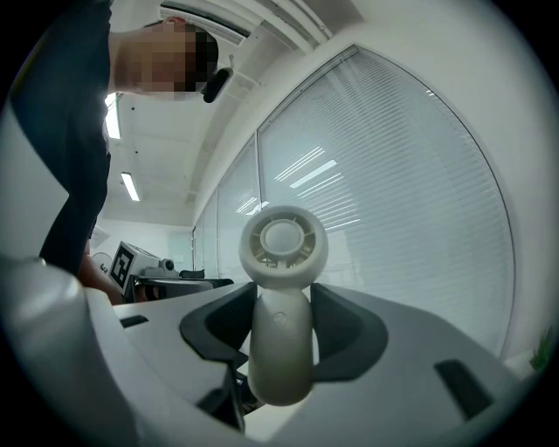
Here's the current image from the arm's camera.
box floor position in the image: No box floor visible
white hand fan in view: Yes
